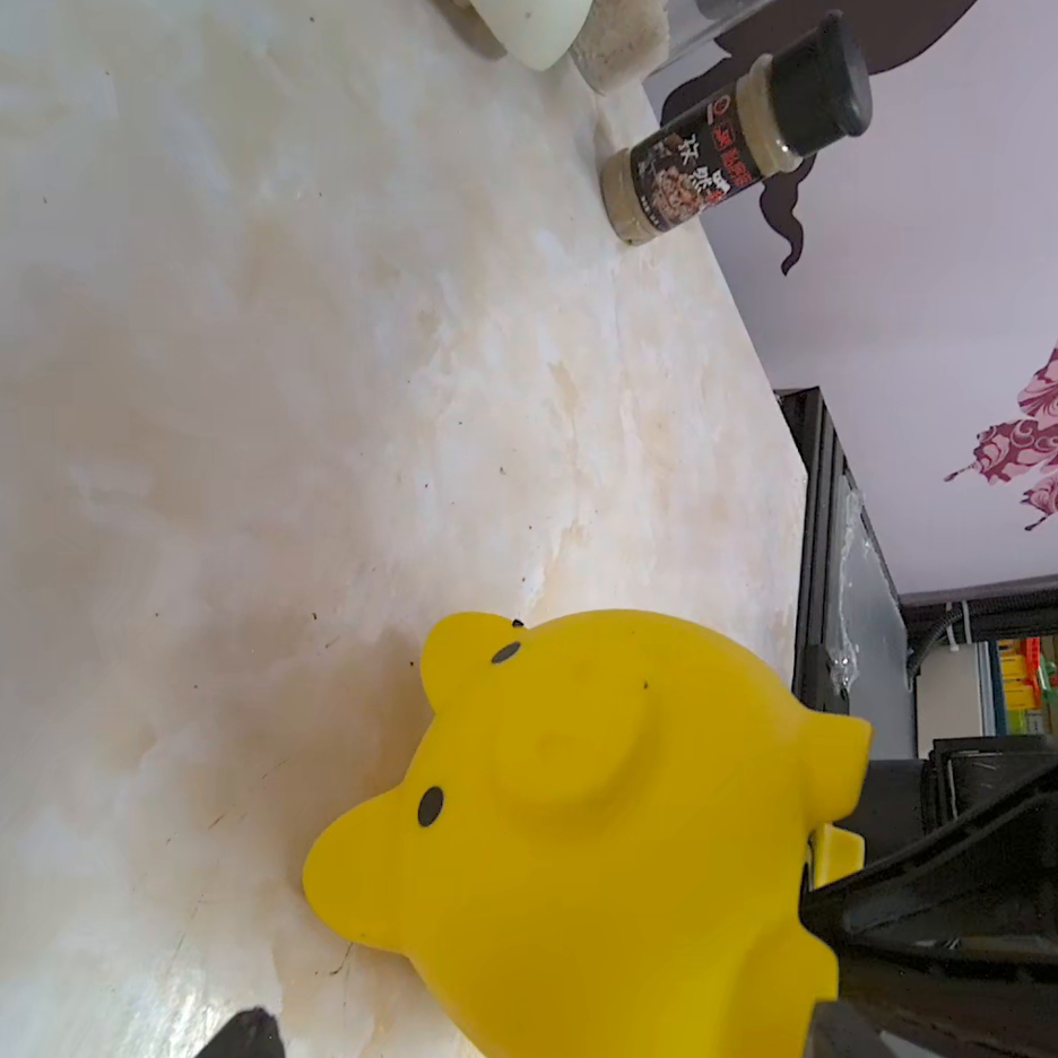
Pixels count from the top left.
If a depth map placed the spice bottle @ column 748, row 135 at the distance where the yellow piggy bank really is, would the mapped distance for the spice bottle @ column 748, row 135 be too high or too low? too low
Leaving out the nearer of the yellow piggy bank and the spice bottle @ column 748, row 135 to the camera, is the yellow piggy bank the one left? no
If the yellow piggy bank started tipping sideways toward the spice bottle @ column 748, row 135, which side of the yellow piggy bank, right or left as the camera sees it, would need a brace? right
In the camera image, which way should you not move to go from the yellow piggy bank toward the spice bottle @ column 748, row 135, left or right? left
